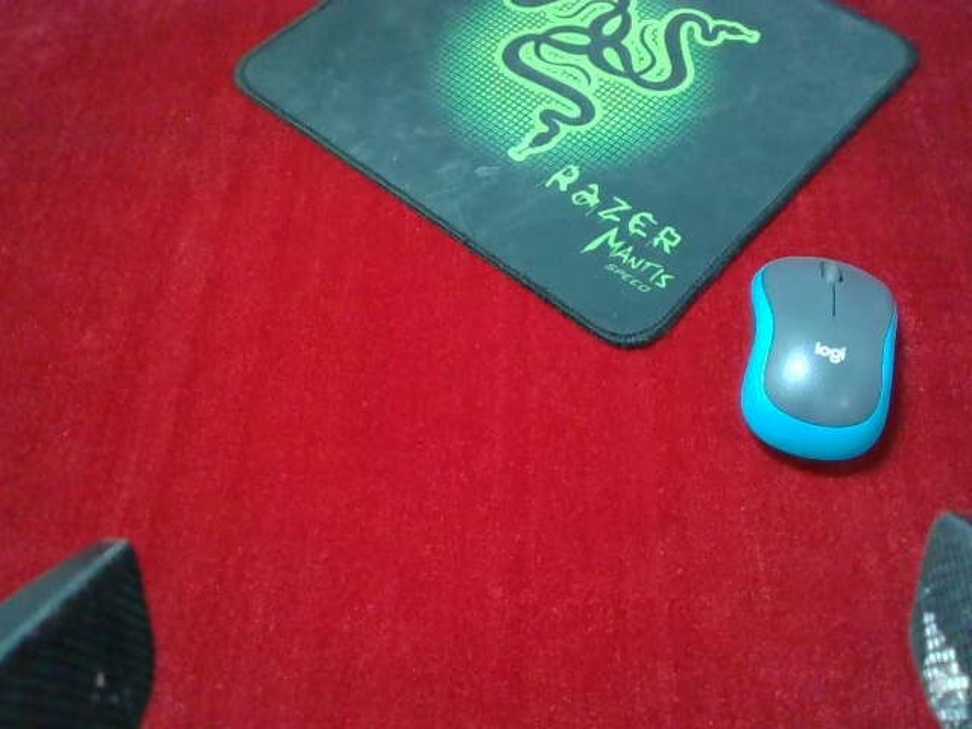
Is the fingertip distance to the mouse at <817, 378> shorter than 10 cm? no
